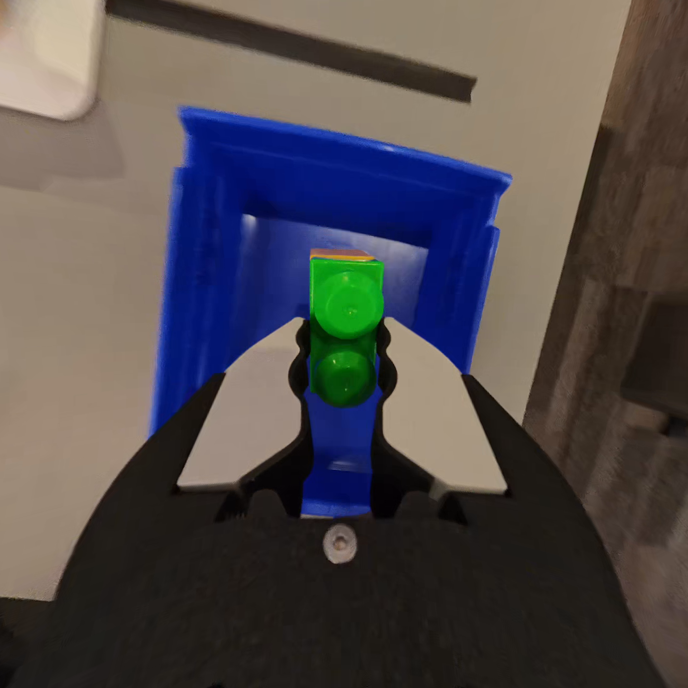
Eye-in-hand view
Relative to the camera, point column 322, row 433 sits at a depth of 0.31 m.
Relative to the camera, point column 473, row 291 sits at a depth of 0.20 m.
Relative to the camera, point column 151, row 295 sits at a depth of 0.28 m.
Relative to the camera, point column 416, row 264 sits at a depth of 0.29 m.
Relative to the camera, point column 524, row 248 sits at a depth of 0.30 m.
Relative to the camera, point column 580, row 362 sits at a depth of 1.08 m.
